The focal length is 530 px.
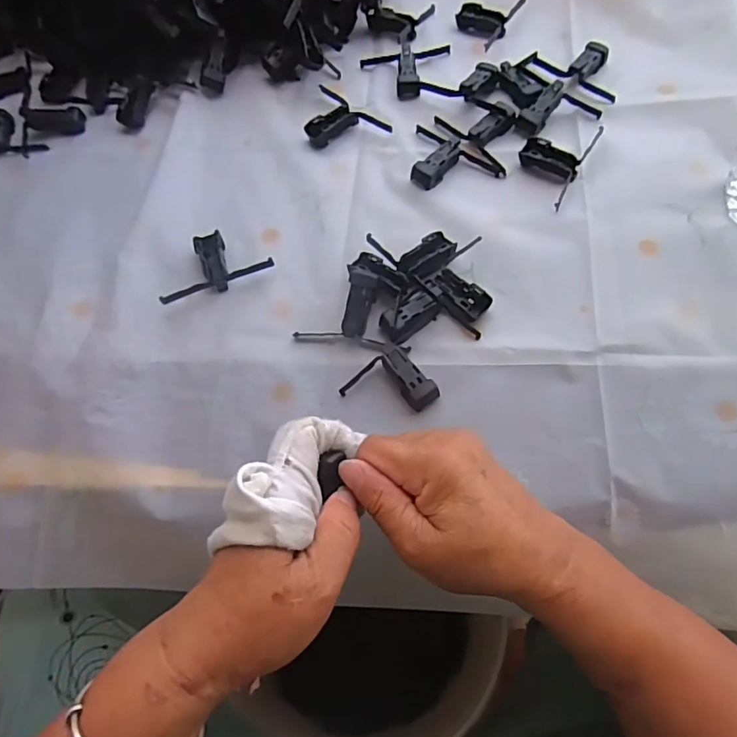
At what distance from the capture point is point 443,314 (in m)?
0.381

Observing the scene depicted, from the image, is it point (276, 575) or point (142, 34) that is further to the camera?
point (142, 34)

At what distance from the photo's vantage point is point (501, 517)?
0.240 metres

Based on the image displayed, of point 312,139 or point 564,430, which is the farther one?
point 312,139

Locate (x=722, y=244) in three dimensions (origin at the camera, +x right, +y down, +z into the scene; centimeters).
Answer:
(26.4, -9.2, 38.0)

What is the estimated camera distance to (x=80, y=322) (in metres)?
0.399

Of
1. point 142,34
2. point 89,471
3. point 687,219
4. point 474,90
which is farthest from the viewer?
point 142,34

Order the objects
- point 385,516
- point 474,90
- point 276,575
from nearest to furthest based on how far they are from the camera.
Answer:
1. point 276,575
2. point 385,516
3. point 474,90

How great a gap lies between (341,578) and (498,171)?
0.344 meters

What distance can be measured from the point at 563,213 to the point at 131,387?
13.42 inches

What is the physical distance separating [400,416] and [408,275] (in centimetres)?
10.3

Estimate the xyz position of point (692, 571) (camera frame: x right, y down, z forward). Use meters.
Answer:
(0.194, 0.122, 0.296)

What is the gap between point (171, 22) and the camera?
49.2cm

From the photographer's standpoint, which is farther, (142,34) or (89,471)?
(142,34)

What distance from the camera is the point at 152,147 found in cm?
48.3

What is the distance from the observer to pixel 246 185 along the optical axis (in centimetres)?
45.2

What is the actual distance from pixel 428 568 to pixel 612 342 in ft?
0.689

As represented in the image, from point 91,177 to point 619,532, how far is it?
1.612 feet

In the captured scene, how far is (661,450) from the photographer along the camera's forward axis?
0.314m

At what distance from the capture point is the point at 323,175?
1.475 ft

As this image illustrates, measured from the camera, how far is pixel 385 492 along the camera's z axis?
0.836 feet

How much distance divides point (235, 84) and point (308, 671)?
0.599 metres

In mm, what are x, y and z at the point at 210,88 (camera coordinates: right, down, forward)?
(-140, -250, 503)
